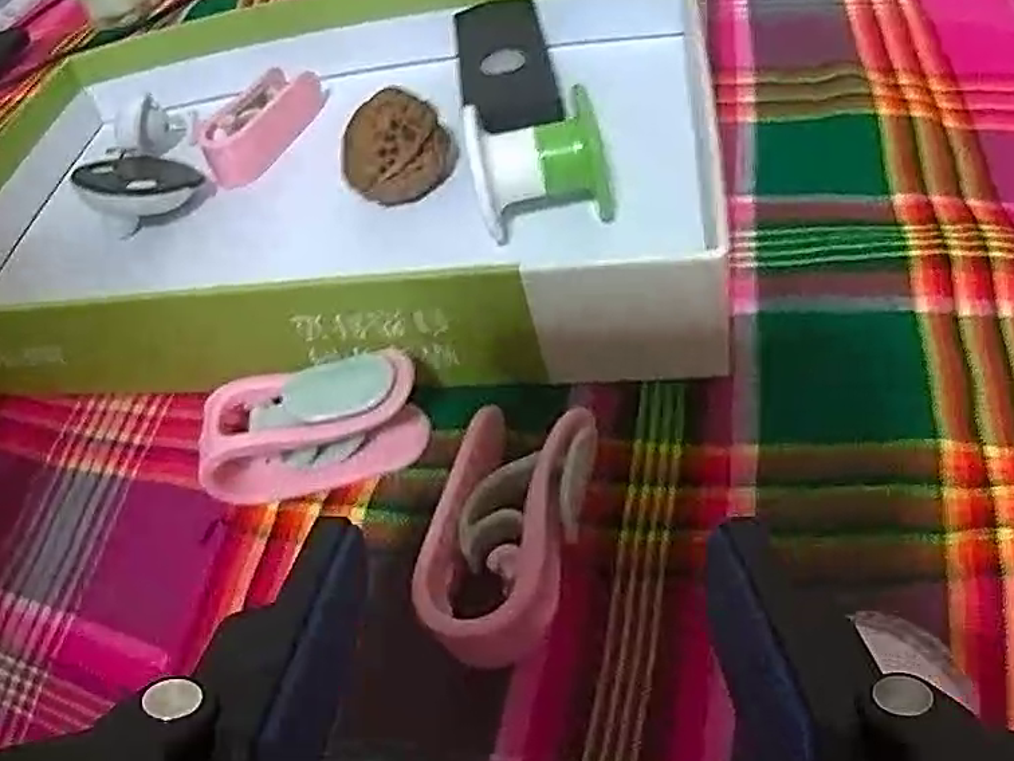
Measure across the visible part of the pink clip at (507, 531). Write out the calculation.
Physical span ≈ 2.3 cm
Opposite edges: (437, 512), (562, 547)
Apparent span = sqrt((562 - 437)^2 + (547 - 512)^2) = 130 px
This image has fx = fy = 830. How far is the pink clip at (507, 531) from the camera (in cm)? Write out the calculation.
Distance = focal length * physical span / apparent span = 830 * 2.3 / 130 = 14.7 cm
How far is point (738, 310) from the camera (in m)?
0.181
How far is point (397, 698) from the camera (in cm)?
13.6
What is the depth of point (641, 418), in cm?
16.7
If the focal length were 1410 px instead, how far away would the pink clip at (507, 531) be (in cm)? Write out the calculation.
Distance = focal length * physical span / apparent span = 1410 * 2.3 / 130 = 24.9 cm
